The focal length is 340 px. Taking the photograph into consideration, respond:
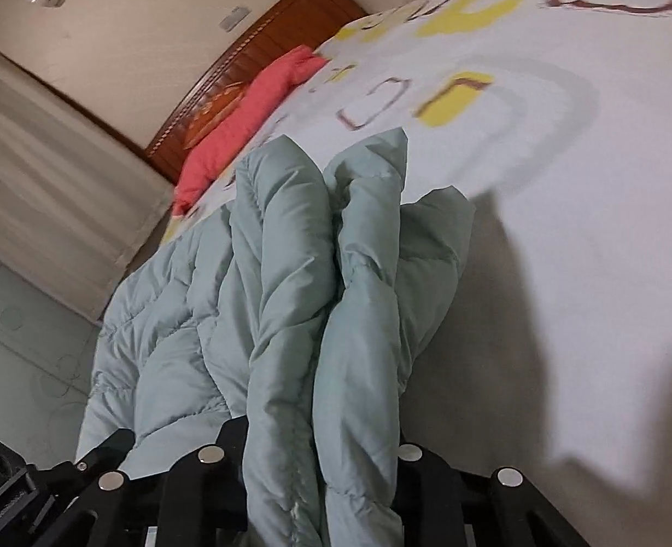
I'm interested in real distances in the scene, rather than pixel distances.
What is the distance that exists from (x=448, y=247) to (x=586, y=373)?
0.076 m

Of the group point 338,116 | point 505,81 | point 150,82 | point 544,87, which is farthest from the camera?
point 150,82

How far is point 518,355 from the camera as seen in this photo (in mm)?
123

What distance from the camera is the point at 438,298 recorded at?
0.122 meters

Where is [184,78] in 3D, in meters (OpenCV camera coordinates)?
(-0.787, -1.085, 1.471)

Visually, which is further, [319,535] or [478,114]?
[478,114]

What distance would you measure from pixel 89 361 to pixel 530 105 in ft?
8.971

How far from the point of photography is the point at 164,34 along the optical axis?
1.298 m

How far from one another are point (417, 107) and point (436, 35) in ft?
0.829

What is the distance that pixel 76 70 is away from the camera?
1231mm

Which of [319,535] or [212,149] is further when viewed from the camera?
[212,149]

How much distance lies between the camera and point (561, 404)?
9.8cm

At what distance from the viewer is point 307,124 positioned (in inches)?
24.41

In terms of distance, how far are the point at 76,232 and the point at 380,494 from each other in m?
2.269

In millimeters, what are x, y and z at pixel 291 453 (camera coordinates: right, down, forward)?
(-10, 41, 68)

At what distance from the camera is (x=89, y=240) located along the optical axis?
5.497 feet

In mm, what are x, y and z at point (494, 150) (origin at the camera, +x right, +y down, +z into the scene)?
(109, -86, 202)

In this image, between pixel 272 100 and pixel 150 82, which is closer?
pixel 272 100

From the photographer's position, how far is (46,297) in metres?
1.905

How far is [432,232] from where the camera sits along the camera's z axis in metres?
0.132

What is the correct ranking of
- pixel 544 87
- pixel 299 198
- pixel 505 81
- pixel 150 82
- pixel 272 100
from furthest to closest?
1. pixel 150 82
2. pixel 272 100
3. pixel 505 81
4. pixel 544 87
5. pixel 299 198

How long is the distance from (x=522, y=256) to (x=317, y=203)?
0.105 m

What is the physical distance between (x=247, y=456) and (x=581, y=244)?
6.22 inches
